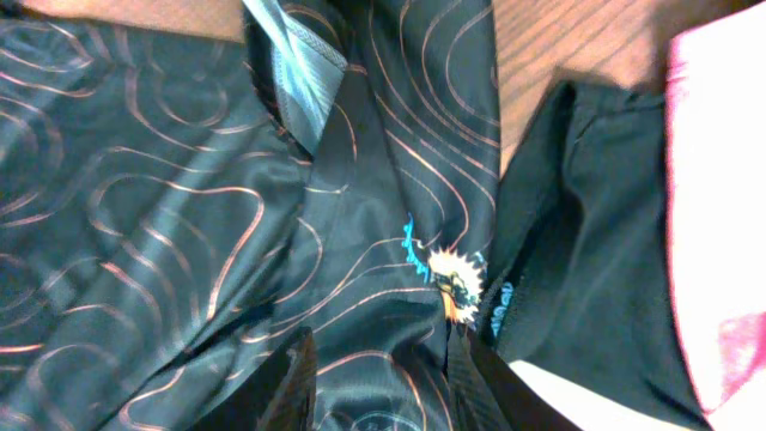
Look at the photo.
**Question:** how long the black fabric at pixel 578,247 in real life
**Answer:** 16.2 cm.

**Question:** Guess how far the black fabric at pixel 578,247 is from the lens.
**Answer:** 18.1 cm.

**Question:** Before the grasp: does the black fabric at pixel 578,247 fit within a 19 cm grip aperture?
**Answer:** Yes.

